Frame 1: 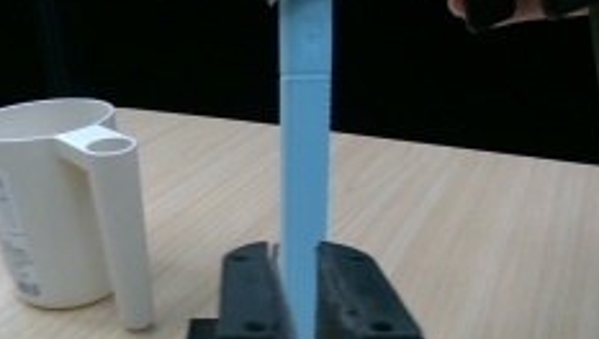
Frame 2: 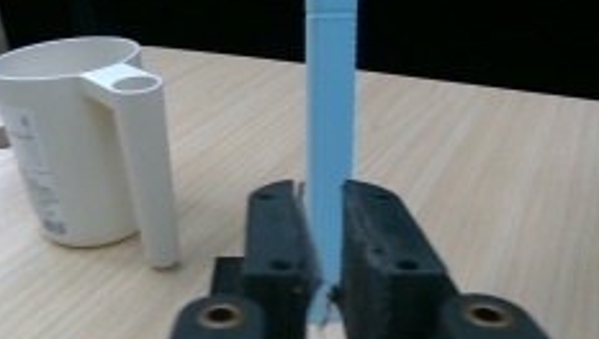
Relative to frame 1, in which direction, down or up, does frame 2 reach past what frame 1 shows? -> Down
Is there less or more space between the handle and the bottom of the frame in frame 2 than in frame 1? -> More
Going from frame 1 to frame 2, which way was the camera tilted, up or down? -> Down
